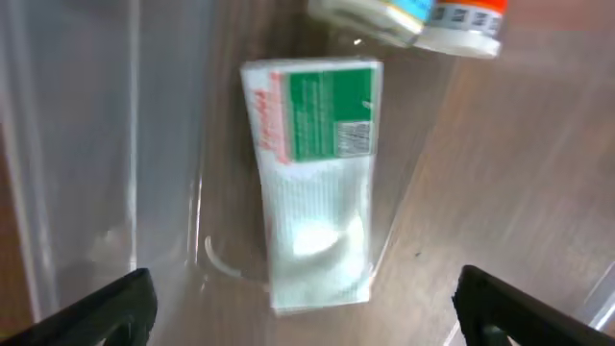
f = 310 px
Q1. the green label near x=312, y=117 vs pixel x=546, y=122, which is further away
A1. Pixel x=546, y=122

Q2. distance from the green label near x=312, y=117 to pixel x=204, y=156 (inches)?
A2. About 2.8 in

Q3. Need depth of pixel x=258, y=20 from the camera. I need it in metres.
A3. About 0.137 m

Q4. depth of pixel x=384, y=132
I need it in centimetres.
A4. About 15.9 cm

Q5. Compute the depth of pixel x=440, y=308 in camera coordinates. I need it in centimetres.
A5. About 21.0 cm

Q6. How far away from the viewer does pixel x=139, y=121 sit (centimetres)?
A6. About 15.2 cm

